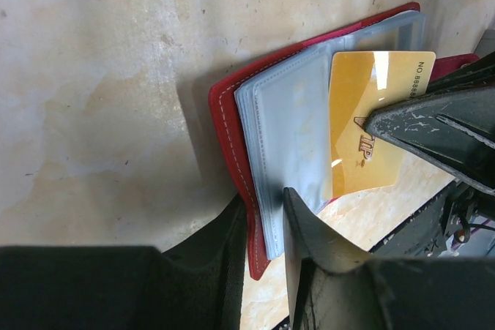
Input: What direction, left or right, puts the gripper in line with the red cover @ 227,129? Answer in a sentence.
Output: Aligning the TCP with the red cover @ 227,129 requires a shift to the left.
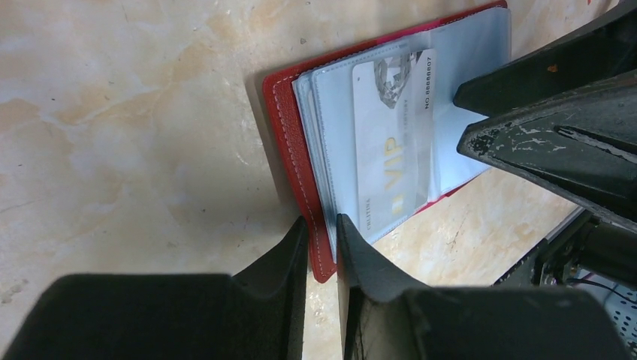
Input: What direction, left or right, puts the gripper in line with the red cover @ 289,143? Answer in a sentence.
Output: Aligning the TCP with the red cover @ 289,143 requires a shift to the left.
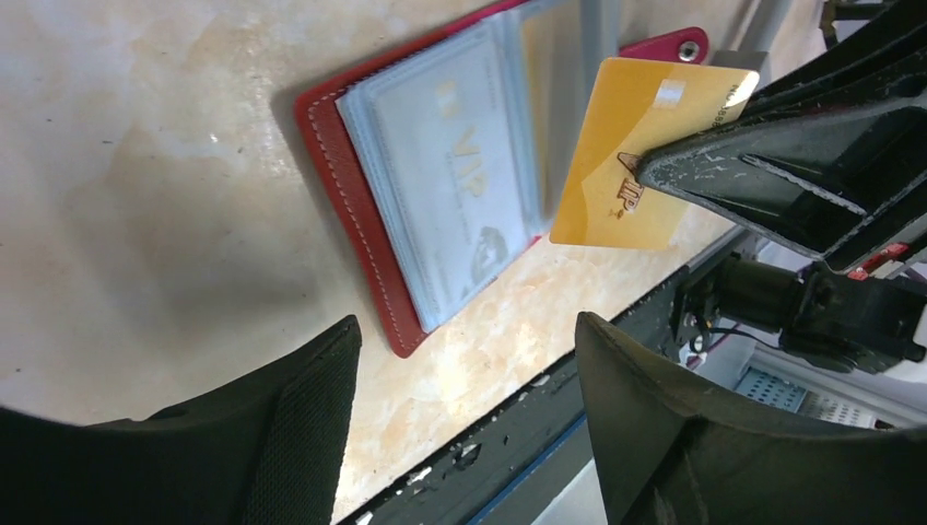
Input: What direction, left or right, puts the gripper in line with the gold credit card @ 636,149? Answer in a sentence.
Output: Aligning the TCP with the gold credit card @ 636,149 requires a shift to the right.
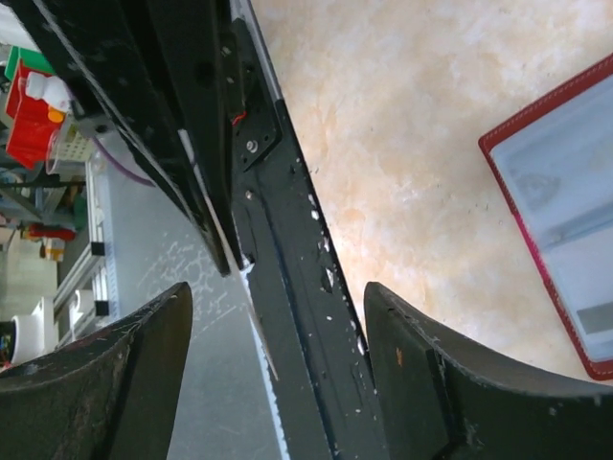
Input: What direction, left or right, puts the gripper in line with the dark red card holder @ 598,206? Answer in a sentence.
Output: Aligning the TCP with the dark red card holder @ 598,206 requires a shift to the right.
